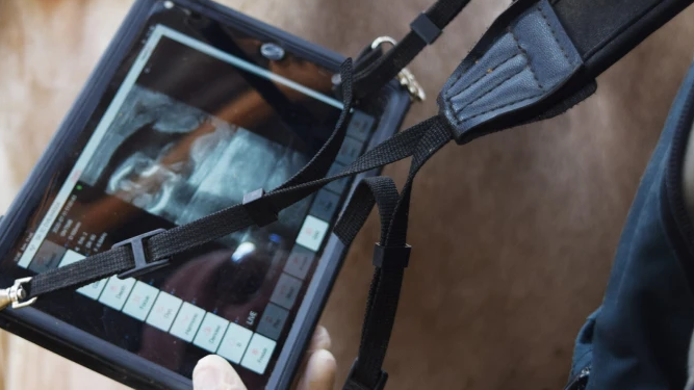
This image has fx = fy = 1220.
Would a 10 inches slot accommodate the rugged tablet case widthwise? yes
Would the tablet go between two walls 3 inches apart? no
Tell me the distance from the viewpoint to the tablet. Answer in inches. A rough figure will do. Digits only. 24
